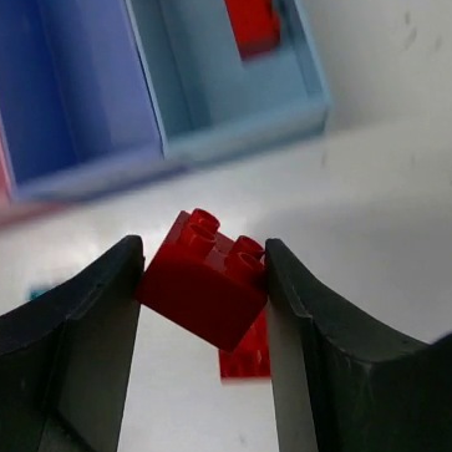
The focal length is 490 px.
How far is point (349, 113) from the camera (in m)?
0.271
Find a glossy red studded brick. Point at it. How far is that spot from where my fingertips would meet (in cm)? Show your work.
Where the fingertips would meet: pixel (202, 249), depth ≈ 14.9 cm
Glossy red studded brick: pixel (203, 280), depth ≈ 12.8 cm
Ahead = object depth - fingertip depth = 12.8 - 14.9 = -2.1 cm
Right of the fingertips ≈ 0.1 cm
Down from the fingertips ≈ 0.5 cm
Total distance = sqrt(ahead^2 + right^2 + down^2) = sqrt((-2.1)^2 + 0.1^2 + 0.5^2) = 2.2 cm
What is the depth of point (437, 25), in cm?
26.7
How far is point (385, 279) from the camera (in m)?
0.261
